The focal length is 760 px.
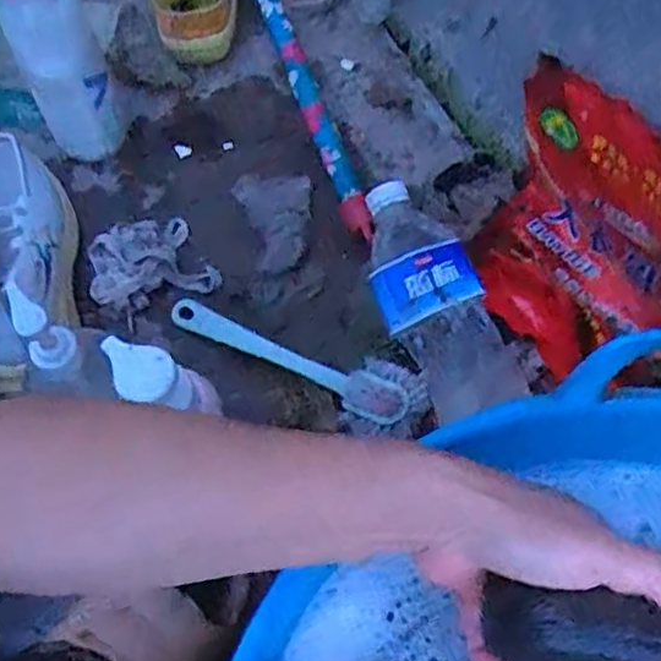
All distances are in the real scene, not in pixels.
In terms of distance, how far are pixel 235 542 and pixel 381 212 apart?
35.5cm

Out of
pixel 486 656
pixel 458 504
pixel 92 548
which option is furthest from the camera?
pixel 486 656

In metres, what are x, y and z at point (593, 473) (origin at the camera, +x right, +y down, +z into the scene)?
(0.146, 0.080, 0.430)

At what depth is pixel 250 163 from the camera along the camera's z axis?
2.261 ft

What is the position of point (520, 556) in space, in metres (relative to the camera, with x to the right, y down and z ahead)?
(0.074, 0.088, 0.295)

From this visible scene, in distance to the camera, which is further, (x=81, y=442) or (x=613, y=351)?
(x=613, y=351)

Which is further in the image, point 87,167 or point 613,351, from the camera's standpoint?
point 87,167

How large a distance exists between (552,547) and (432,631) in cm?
12.3

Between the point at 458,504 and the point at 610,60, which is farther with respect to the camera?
the point at 610,60

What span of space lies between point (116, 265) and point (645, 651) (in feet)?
1.53

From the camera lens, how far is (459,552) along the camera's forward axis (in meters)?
0.30

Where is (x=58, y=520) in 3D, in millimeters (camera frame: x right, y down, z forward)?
(-91, 64, 249)

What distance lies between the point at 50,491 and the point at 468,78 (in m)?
0.58

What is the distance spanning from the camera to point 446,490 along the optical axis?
0.29 m

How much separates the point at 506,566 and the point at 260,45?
580 mm

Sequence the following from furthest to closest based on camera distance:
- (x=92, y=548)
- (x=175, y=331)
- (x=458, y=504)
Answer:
(x=175, y=331), (x=458, y=504), (x=92, y=548)

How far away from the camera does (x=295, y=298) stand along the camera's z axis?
2.059 ft

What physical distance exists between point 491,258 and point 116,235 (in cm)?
30.1

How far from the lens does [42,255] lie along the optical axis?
594mm

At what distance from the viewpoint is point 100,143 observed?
2.246 feet

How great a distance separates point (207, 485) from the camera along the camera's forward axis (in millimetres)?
275

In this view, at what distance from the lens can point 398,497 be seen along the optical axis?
0.955 feet

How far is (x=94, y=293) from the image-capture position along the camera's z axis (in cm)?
62.0
